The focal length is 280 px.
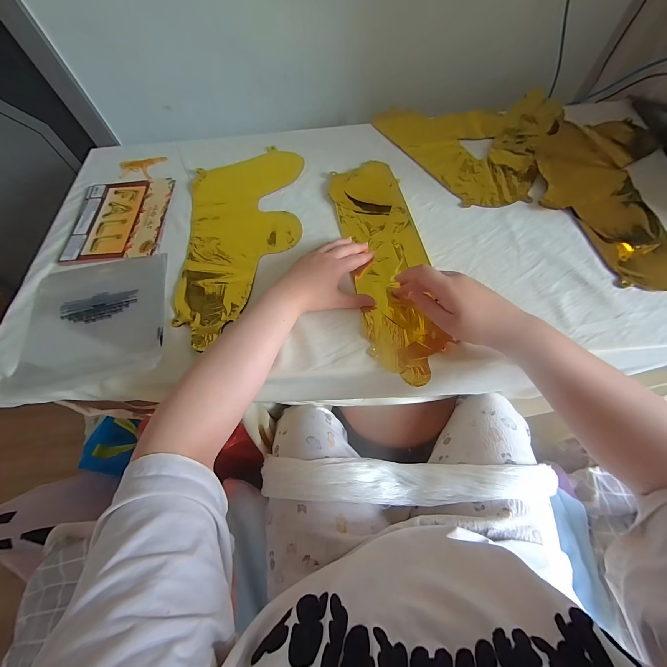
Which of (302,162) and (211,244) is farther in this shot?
(302,162)

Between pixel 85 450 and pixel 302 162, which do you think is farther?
pixel 85 450

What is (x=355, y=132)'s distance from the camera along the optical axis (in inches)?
23.61

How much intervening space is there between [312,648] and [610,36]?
3.994 ft

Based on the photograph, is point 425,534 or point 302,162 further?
point 302,162

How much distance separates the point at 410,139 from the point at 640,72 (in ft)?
1.548

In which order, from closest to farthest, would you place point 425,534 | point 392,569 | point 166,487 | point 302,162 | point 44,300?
point 166,487 < point 392,569 < point 425,534 < point 44,300 < point 302,162

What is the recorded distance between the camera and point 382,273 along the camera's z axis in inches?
17.54

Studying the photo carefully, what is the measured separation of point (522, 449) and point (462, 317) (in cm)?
37.9

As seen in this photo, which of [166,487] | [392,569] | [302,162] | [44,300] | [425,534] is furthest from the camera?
[302,162]

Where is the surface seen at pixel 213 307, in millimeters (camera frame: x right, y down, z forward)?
(-181, -39, 430)

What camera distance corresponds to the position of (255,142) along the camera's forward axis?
0.607 metres

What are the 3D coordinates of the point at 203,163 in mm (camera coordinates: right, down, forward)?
(-271, -354, 593)

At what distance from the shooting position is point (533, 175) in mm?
517

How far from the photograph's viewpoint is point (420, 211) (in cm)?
50.1

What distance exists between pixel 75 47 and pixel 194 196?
0.551 metres

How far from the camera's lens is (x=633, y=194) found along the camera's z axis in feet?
1.617

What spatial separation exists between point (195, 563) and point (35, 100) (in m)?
1.149

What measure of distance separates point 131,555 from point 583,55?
1271 mm

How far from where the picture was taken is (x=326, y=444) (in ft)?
1.798

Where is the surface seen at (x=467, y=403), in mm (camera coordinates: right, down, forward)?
(283, 149, 601)

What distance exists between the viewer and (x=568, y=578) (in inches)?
17.44

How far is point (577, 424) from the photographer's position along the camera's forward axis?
31.1 centimetres
